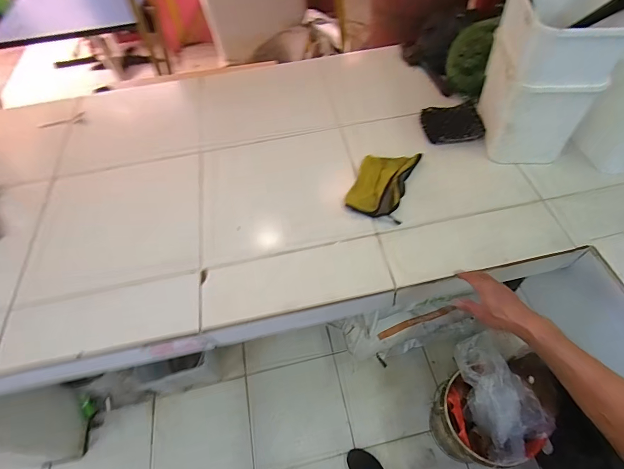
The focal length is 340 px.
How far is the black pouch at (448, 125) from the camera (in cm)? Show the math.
Endpoints: (422, 129), (481, 119)
Actual span ≈ 16.5 cm
Span in the image = sqrt((481 - 422)^2 + (129 - 119)^2) = 60 px
Depth = focal length * actual span / span in the image = 340 * 16.5 / 60 = 93.5 cm
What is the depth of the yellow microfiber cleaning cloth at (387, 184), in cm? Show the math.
Endpoints: (419, 153), (397, 224)
Actual span ≈ 18.5 cm
Span in the image = sqrt((419 - 397)^2 + (224 - 153)^2) = 74 px
Depth = focal length * actual span / span in the image = 340 * 18.5 / 74 = 85.0 cm
